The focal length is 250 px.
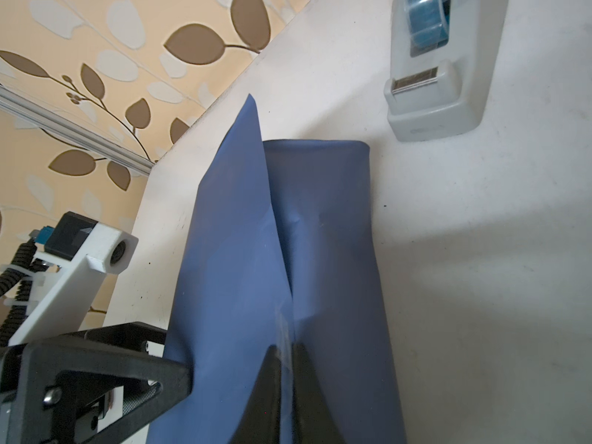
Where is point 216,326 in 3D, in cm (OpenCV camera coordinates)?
(-4.8, 5.8, 14.8)

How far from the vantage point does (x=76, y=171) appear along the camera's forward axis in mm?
647

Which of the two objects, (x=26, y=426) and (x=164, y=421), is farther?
(x=164, y=421)

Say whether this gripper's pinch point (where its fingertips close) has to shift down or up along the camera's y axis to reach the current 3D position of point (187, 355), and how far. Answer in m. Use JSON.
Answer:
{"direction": "down", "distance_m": 0.032}

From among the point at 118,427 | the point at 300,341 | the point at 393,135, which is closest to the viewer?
the point at 300,341

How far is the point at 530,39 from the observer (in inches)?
6.02

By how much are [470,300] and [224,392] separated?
5.25 inches

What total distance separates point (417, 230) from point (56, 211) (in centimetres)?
81.1

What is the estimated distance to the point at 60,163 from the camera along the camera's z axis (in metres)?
0.623

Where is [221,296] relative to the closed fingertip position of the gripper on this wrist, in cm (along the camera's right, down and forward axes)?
(-4.1, -0.7, 5.5)

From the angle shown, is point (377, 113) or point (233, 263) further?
point (377, 113)

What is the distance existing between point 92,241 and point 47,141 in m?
0.697

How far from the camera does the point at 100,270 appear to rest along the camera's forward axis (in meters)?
0.177

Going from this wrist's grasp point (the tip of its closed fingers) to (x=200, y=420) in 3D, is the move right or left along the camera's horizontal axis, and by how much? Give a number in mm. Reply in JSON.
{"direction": "left", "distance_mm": 48}

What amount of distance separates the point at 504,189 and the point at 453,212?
0.025m

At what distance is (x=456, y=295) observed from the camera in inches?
5.36

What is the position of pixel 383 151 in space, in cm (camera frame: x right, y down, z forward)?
(6.6, -5.0, 19.3)

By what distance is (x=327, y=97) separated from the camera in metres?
0.265

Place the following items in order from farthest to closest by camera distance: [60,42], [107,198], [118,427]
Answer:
[107,198] > [60,42] > [118,427]

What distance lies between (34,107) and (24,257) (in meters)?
0.686

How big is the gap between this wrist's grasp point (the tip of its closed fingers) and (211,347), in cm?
7.1

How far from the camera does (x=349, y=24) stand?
286 millimetres

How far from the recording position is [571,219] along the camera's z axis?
0.117 meters

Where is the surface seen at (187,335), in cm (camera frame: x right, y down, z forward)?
(-7.4, 7.1, 16.6)

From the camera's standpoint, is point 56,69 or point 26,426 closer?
point 26,426

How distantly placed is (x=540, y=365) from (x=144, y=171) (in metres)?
0.888

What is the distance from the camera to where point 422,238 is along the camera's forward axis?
0.508 feet
